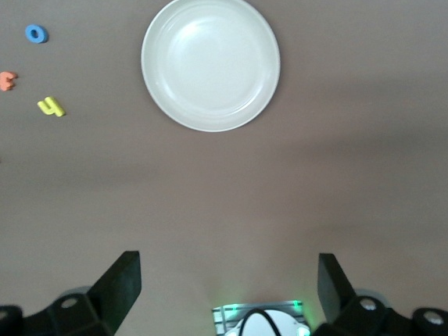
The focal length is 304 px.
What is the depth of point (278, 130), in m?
0.50
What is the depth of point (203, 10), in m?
0.42
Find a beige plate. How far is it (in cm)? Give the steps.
Pixel: (210, 62)
Edges: (140, 61), (280, 61)
Size in the image = 280 − 140 = 140 px
True size ≈ 20.1 cm
Depth = focal length × true size ÷ size in the image = 304 × 20.1 ÷ 140 = 43.6 cm
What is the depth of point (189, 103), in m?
0.47
